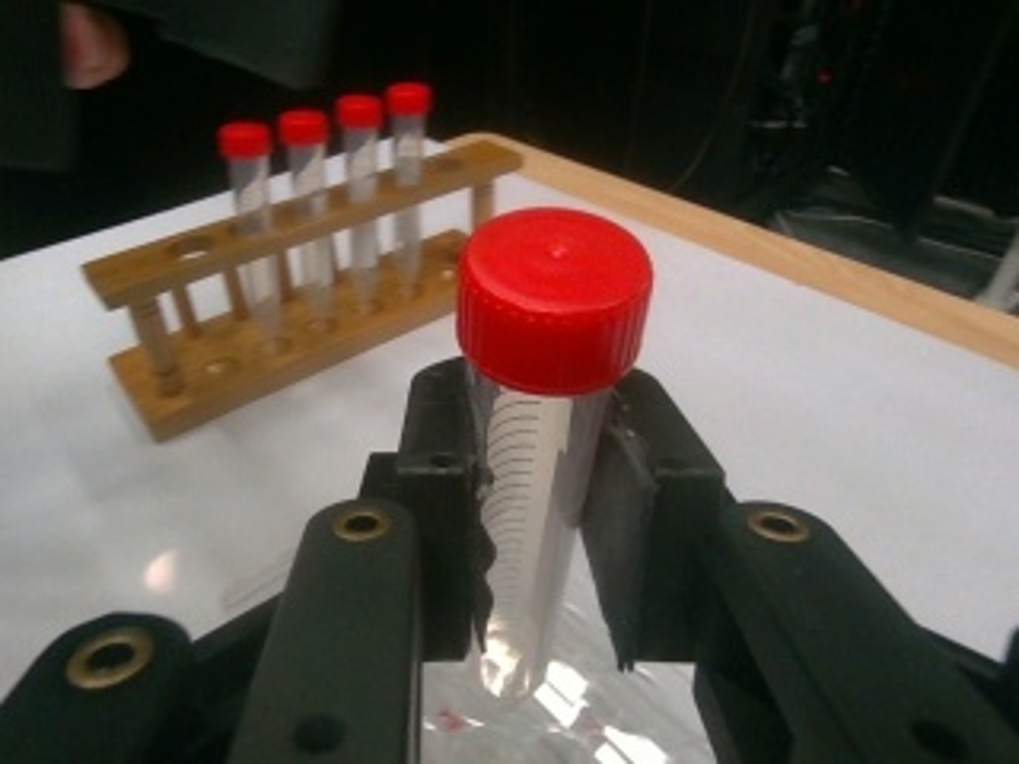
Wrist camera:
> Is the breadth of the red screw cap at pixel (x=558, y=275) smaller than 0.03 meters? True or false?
True
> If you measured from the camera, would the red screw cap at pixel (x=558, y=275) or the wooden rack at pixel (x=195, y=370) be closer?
The red screw cap
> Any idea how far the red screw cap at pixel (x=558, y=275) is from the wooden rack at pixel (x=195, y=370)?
0.337 meters
